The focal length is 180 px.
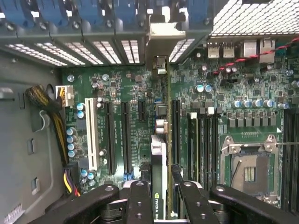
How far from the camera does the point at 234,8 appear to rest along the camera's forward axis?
0.129 meters

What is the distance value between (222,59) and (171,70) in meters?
0.064

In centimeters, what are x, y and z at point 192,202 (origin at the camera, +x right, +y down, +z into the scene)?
(2.0, 4.1, 8.6)

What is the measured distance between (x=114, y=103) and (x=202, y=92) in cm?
11.0

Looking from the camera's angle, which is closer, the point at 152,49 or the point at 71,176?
the point at 152,49

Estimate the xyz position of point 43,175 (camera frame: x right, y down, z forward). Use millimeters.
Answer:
(-109, 63, 187)

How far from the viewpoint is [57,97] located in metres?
0.185

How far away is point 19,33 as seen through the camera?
0.372ft

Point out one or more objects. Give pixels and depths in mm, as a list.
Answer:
- green motherboard (122, 84): 225 mm
- gpu (158, 196): 132 mm

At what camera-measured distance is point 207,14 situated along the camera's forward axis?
0.365ft

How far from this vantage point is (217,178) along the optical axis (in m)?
0.237

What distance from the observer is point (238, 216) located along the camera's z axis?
0.292 ft

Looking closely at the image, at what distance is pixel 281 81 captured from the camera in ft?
0.755

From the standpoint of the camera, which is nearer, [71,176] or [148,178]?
[148,178]

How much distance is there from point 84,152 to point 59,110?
0.075m

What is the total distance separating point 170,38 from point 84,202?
104 millimetres

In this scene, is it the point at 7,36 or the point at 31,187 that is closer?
the point at 7,36

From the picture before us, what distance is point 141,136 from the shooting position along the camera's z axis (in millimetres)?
231
